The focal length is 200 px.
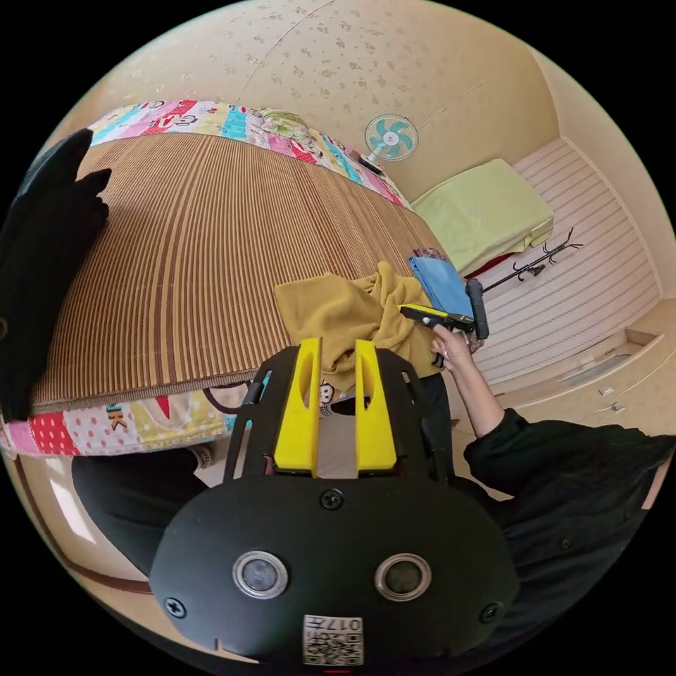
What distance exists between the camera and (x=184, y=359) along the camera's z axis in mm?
213

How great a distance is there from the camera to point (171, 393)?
0.620 ft

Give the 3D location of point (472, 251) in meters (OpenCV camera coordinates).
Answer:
(1.420, -0.999, 1.706)

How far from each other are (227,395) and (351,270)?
417 mm

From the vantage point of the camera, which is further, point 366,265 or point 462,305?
point 462,305

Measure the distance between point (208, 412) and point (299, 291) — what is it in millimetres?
244

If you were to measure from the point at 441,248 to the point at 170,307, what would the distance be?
1415mm

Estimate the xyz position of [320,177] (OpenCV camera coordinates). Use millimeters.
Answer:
(-84, -704, 658)

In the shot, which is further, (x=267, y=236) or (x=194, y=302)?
(x=267, y=236)

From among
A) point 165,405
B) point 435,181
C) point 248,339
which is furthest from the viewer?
point 435,181

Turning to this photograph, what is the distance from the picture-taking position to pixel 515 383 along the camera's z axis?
6.334 ft

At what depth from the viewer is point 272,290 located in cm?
33.8

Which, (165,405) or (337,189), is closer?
(165,405)

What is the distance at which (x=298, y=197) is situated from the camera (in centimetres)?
51.0

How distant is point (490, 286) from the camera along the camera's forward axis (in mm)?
1859

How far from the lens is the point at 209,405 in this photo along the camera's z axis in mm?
221

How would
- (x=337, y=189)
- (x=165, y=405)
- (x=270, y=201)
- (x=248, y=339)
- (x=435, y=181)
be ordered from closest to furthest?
(x=165, y=405), (x=248, y=339), (x=270, y=201), (x=337, y=189), (x=435, y=181)

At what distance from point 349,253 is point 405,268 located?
29.8 centimetres

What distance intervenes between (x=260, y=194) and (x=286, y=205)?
3.25 inches

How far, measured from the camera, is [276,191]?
1.535 ft

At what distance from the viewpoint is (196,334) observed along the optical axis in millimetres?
233

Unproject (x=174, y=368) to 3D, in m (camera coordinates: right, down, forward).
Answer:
(-0.211, 0.030, 0.200)

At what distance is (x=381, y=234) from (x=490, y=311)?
2229mm
